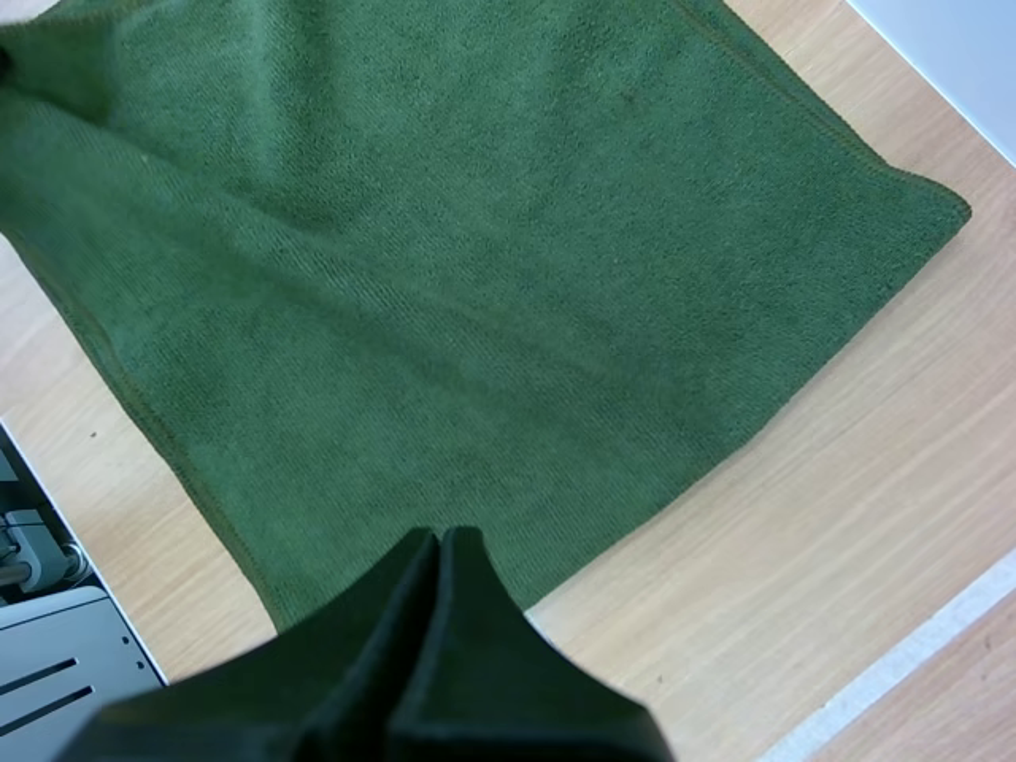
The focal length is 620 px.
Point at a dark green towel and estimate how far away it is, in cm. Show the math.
Location: (477, 270)
Edges: (61, 313), (875, 313)
Size in pixels = 875 - 61 = 814 px
Physical size ~ 38.4 cm
Distance from the camera = focal length * physical size / size in pixels = 620 * 38.4 / 814 = 29.2 cm
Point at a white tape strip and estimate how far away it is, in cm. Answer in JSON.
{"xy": [905, 651], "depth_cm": 25.5}
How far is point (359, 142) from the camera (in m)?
0.299
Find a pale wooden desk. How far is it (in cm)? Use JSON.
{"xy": [858, 478], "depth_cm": 26.5}
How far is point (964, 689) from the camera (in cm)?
25.2
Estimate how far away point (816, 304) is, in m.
0.272
